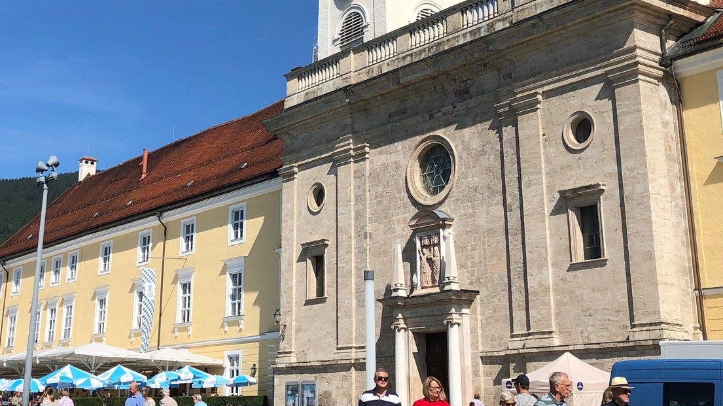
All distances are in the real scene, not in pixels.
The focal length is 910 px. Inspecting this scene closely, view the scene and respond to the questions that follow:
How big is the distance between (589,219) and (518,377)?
13.2m

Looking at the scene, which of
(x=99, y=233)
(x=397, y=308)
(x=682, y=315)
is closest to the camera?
(x=682, y=315)

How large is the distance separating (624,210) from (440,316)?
6259 millimetres

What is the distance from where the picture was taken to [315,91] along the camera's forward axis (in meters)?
33.2

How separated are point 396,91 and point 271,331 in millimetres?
12278

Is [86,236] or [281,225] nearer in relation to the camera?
[281,225]

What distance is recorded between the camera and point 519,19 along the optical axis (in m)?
26.3

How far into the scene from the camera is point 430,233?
28.0 meters

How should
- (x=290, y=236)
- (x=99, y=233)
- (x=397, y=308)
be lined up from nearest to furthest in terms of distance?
(x=397, y=308) → (x=290, y=236) → (x=99, y=233)

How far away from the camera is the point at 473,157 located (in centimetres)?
2740

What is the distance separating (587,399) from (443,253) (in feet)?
22.2

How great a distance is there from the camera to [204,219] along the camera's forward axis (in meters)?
42.0

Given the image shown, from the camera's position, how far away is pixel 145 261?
44824 mm

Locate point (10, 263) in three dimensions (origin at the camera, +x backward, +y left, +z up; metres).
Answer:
(-56.13, 22.51, -3.88)

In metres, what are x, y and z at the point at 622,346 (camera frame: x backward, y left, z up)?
(-22.61, -6.20, -3.43)

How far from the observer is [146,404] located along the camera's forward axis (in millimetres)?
18563

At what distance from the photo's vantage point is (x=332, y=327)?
30659mm

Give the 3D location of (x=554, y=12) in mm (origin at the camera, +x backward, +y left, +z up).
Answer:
(-25093, -5150, 5157)

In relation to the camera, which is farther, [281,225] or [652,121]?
[281,225]

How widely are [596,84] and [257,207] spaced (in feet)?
59.3

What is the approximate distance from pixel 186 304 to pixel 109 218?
9.39 m

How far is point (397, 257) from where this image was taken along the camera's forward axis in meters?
28.8

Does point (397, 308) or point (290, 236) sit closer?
point (397, 308)
